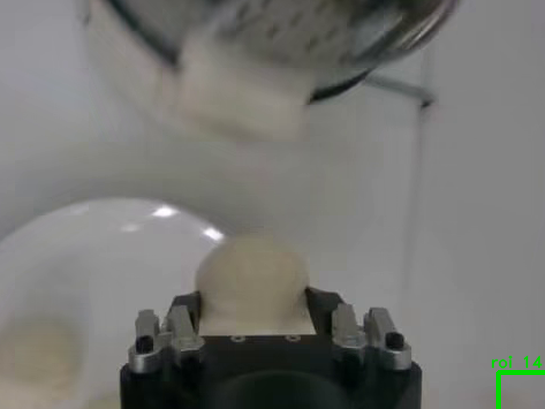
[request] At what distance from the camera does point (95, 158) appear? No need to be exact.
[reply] 0.37 m.
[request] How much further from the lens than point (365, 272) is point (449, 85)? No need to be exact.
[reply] 0.09 m.
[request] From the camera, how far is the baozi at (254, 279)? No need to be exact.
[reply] 0.22 m.
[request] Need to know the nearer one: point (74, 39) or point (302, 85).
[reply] Point (302, 85).
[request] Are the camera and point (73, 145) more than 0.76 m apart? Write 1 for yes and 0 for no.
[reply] 0
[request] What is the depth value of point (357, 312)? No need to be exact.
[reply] 0.49 m.
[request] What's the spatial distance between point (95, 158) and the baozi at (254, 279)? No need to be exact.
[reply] 0.24 m.
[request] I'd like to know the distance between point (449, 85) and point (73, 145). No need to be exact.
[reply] 0.52 m.
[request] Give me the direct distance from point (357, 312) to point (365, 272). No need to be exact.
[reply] 0.05 m.
